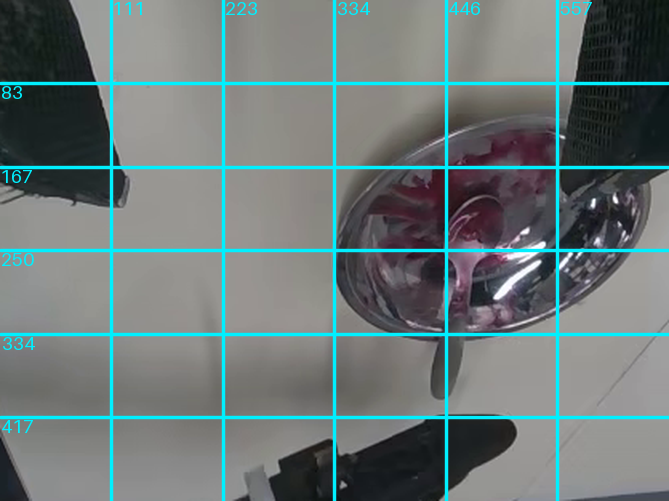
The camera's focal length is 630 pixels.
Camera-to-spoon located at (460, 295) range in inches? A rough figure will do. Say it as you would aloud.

Twelve inches

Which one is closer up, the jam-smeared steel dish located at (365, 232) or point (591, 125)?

Point (591, 125)

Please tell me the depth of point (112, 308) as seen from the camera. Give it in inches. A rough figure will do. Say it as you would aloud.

Twelve inches

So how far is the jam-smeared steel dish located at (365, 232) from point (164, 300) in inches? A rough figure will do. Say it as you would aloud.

Four inches

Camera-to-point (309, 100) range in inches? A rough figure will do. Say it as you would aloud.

Nine inches

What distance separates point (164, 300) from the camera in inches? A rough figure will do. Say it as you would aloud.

Twelve inches

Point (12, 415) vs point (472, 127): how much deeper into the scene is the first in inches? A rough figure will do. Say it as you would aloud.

Six inches

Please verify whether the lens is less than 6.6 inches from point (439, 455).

No

